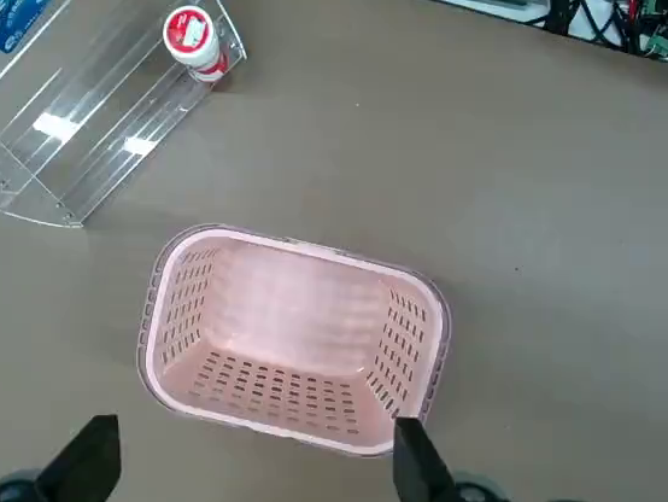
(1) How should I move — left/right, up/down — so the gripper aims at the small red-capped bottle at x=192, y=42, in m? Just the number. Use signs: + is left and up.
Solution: 0.094, 0.246
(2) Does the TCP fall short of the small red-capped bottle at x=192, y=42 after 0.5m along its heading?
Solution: no
